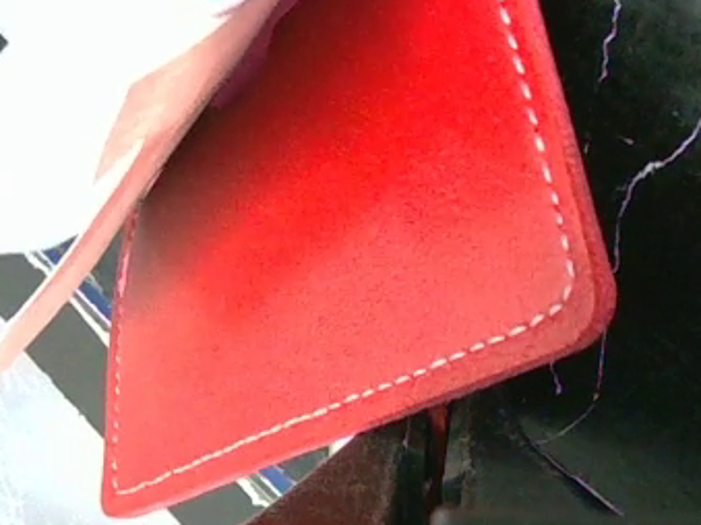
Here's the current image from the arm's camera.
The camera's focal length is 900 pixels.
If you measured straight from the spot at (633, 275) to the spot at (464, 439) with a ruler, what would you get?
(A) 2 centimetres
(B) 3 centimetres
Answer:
B
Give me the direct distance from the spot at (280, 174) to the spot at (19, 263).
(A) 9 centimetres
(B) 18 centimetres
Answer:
B
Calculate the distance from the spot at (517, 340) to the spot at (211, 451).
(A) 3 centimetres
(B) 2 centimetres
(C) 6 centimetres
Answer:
C
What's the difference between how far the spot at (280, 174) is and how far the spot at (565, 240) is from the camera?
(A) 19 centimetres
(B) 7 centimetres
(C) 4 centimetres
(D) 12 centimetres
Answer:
C
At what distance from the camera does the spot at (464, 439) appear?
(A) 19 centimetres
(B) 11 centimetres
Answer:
B
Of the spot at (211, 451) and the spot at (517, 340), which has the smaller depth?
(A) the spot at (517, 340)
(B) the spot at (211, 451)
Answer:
A
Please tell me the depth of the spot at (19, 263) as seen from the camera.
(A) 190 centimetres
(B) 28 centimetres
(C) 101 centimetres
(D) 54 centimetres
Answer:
B
